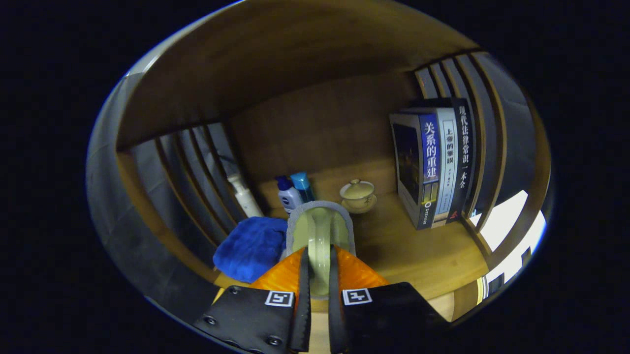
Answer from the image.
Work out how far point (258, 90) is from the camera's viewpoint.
28 cm
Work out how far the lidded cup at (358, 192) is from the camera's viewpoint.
37 cm
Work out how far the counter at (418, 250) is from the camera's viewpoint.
23 cm
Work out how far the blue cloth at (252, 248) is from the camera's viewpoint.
28 cm
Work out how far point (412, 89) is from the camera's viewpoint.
30 cm
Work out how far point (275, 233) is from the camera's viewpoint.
29 cm
